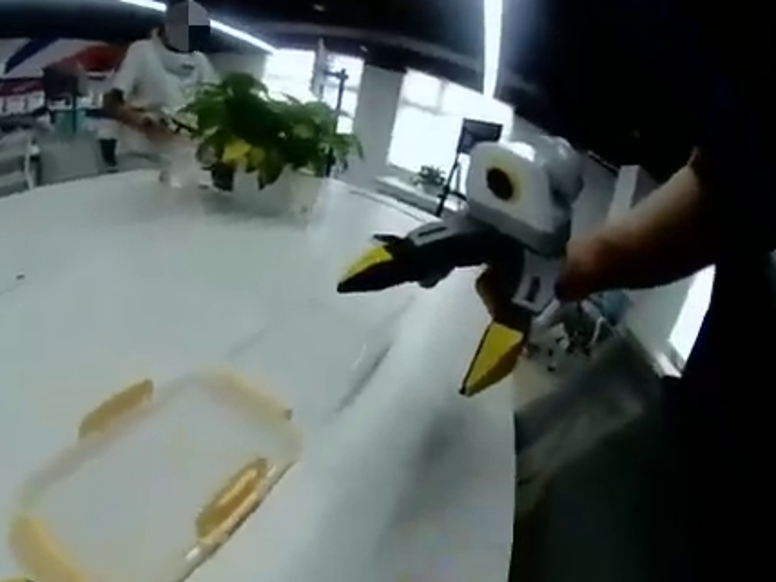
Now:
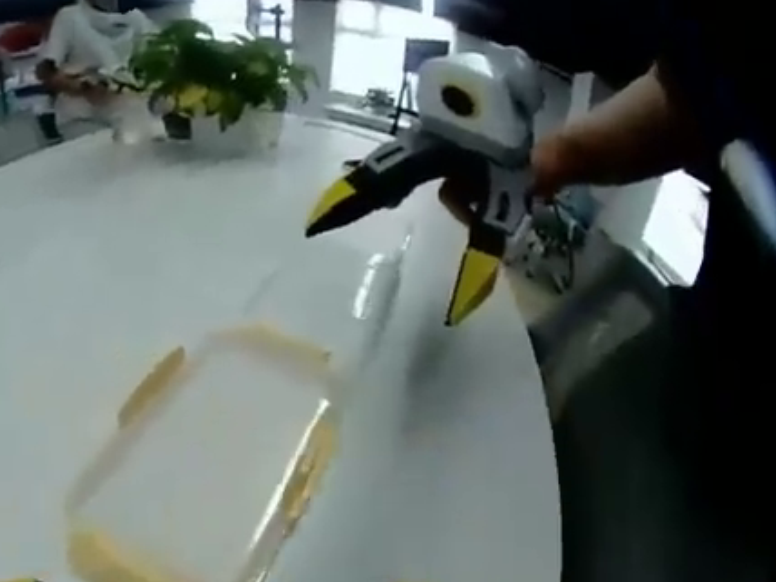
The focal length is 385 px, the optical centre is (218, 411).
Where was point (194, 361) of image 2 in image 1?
[164, 395]
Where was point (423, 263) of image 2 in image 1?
[419, 340]
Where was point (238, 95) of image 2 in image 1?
[280, 155]
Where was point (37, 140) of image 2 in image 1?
[96, 164]
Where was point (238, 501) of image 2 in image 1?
[166, 522]
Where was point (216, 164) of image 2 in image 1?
[250, 219]
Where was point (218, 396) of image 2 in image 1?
[177, 430]
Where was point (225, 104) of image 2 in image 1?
[266, 162]
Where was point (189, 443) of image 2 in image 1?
[138, 464]
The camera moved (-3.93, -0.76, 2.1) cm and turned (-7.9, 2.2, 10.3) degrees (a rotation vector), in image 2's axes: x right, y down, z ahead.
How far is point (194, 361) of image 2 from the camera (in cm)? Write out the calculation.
Match in image 1: (164, 395)
Lens distortion: small
Corrected for the turn = (164, 395) rotated by (7.9, -2.2, -10.3) degrees = (141, 353)
Disparity in x = 141 − 194 = -53 px
Pixels from centre = 141 − 218 = -77 px
Depth = (focal length × move right − pixels from centre × move ahead) ÷ disparity = (385 × (-3.93) − (-77) × 2.1) ÷ (-53) = (-1513.05 − (-161.7)) ÷ (-53) = -1351.35 ÷ (-53) = 25.5 cm
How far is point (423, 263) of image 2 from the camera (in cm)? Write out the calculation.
Match in image 1: (419, 340)
Lens distortion: too large to triangulate
Estimated depth ≈ 39.2 cm
